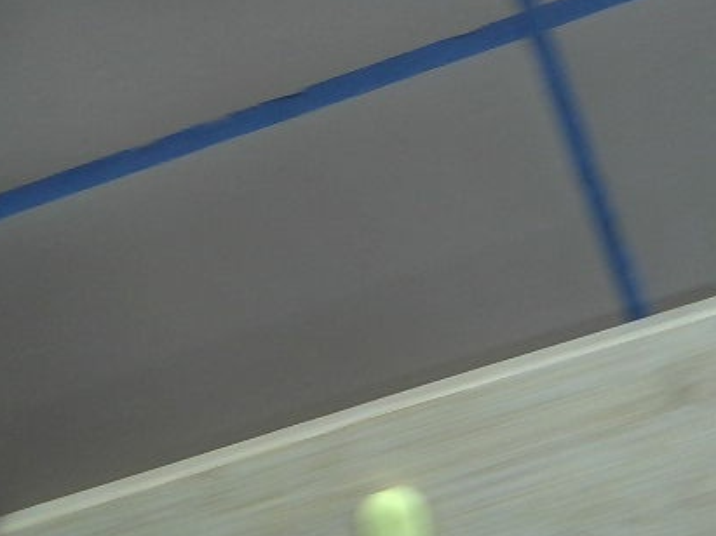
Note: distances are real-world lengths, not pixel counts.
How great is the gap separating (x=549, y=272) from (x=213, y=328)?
5.58 inches

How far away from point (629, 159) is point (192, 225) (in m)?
0.182

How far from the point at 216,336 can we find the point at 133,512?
78mm

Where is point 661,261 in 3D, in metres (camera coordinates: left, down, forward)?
(-0.126, -0.003, 0.342)

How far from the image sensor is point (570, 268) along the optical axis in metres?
0.340

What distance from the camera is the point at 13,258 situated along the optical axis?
330 millimetres

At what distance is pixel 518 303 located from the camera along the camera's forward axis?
342 mm

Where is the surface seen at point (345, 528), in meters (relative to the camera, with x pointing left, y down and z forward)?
(0.005, 0.105, 0.335)

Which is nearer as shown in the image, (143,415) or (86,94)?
(86,94)

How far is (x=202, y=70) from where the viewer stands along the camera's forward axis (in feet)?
1.056

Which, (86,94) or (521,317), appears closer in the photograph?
(86,94)

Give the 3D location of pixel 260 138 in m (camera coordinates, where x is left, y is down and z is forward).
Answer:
(0.040, -0.053, 0.327)

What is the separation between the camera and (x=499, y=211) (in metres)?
0.336

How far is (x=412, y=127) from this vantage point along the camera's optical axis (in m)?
0.329

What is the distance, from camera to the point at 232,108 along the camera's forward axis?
0.325 metres

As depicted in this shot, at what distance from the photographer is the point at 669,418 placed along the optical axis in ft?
1.092

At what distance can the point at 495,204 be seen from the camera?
0.336 meters

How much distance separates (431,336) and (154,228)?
0.405ft

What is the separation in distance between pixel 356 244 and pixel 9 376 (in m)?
0.155
